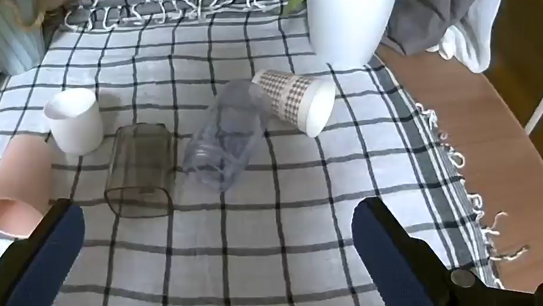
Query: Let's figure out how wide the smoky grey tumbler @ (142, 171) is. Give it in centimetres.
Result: 7.3
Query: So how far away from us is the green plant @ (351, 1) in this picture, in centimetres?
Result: 44.7
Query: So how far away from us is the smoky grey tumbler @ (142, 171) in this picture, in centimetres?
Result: 40.0
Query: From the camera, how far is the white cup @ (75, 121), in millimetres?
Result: 392
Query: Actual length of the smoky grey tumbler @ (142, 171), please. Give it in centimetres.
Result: 10.3
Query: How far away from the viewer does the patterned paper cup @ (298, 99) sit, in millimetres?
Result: 410
